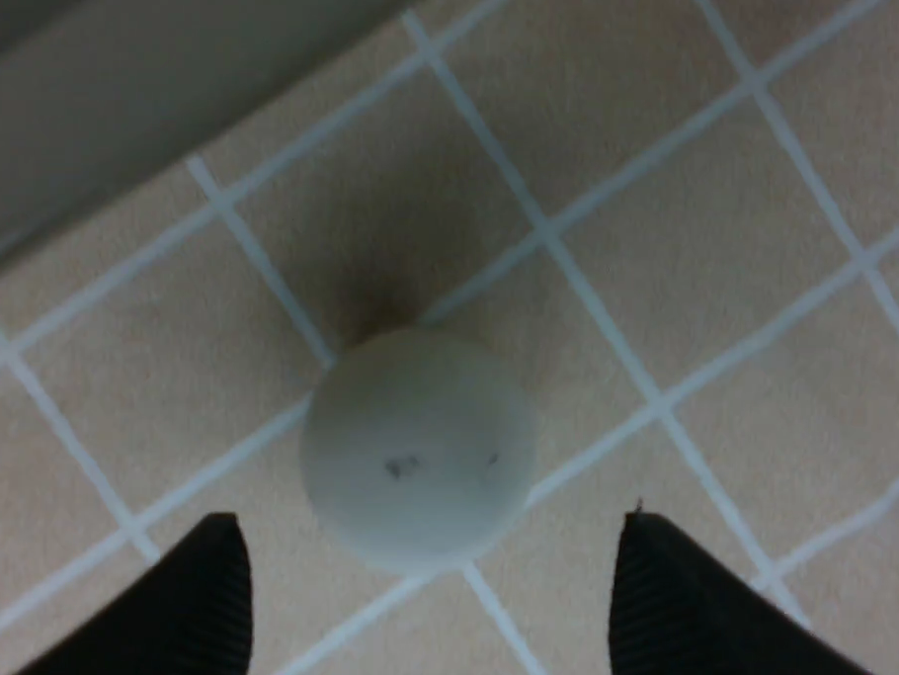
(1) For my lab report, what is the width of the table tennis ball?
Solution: 3.7 centimeters.
